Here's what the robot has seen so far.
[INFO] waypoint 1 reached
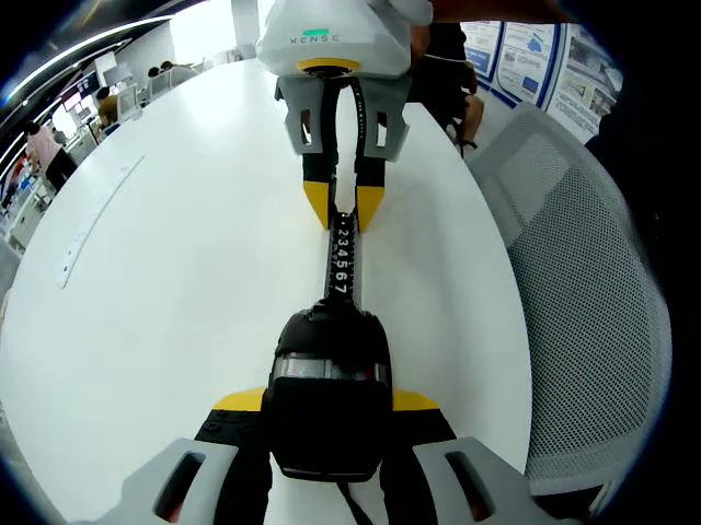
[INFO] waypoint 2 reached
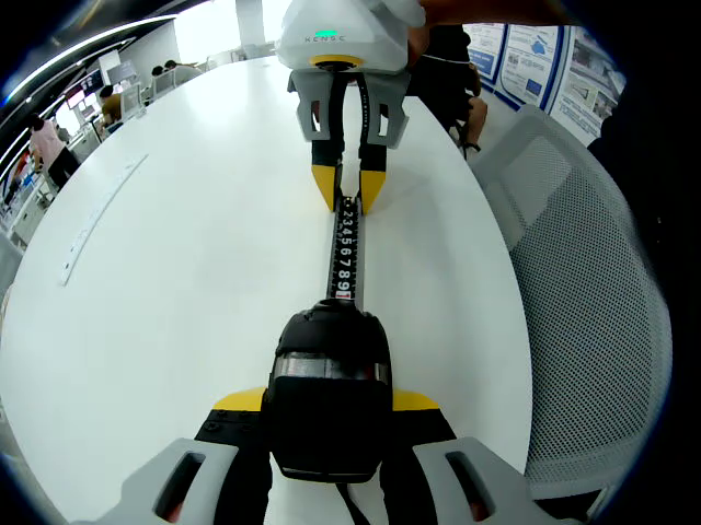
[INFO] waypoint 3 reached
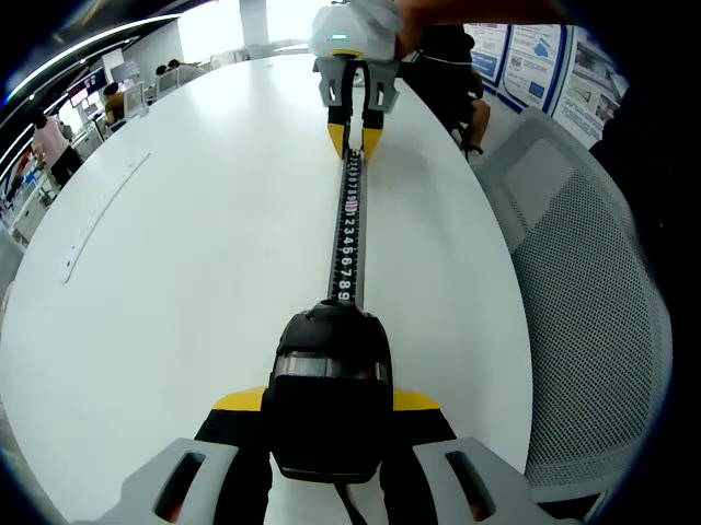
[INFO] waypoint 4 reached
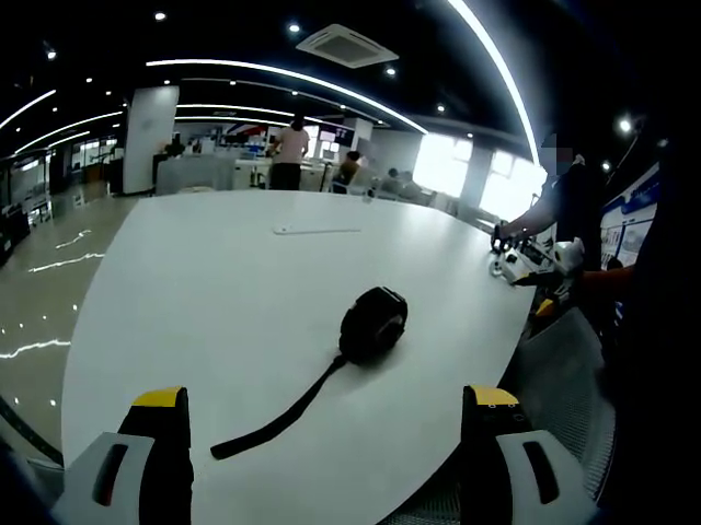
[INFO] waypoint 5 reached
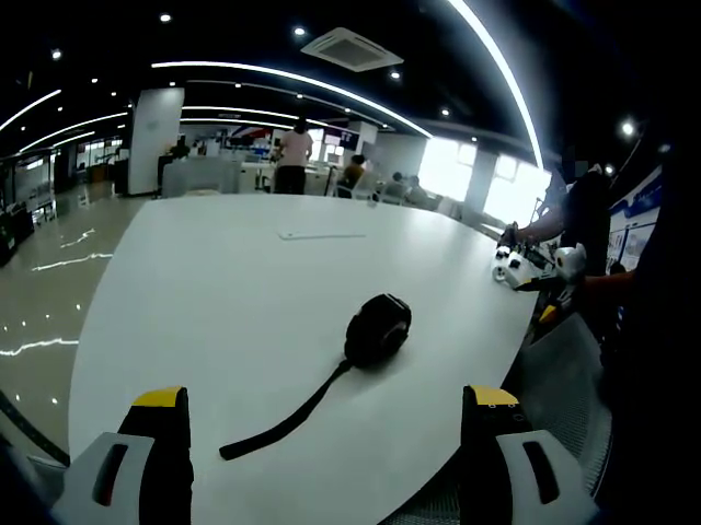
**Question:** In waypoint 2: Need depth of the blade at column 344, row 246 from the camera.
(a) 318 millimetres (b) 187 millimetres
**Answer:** (b)

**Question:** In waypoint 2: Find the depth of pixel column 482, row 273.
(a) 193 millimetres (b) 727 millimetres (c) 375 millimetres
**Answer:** (a)

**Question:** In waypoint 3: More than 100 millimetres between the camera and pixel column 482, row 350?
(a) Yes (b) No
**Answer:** (a)

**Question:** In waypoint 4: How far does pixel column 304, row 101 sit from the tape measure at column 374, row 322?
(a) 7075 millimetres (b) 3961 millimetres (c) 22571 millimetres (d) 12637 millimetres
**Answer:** (a)

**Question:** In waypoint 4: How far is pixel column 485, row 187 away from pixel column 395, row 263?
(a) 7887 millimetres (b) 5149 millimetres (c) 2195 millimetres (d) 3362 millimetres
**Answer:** (b)

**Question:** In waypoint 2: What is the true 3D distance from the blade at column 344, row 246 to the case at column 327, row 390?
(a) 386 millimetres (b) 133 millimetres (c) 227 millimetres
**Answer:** (b)

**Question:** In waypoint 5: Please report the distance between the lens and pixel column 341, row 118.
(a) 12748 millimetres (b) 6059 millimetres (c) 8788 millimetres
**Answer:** (b)

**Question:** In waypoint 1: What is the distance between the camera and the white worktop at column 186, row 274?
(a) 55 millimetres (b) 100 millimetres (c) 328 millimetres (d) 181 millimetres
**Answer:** (d)

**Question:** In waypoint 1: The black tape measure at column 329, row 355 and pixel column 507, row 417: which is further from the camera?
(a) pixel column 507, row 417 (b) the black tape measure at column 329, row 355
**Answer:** (a)

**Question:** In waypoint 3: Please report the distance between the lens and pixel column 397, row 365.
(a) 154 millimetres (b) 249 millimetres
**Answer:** (a)

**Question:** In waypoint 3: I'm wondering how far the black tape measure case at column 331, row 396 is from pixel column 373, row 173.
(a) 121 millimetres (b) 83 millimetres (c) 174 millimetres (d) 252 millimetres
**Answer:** (d)

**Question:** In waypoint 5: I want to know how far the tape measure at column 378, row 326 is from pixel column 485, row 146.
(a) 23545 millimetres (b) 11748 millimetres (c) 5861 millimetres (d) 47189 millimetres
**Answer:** (c)

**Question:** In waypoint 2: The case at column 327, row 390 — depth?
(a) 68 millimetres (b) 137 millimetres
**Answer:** (a)

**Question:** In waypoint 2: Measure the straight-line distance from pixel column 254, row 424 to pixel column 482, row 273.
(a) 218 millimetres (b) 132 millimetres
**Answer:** (a)

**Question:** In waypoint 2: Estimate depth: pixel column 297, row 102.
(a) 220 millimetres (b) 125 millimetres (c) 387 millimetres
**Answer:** (c)

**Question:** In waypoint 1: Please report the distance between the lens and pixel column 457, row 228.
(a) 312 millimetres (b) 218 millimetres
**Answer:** (b)

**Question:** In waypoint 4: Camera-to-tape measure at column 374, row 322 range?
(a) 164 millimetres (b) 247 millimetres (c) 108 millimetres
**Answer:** (b)

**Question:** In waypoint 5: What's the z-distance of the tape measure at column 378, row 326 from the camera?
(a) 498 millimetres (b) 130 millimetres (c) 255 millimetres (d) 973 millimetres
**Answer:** (c)

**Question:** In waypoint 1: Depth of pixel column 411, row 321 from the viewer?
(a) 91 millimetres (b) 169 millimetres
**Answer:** (b)

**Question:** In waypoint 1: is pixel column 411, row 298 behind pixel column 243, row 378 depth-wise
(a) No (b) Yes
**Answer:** (b)

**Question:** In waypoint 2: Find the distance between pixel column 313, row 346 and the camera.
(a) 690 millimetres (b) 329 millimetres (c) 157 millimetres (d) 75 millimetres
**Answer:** (d)

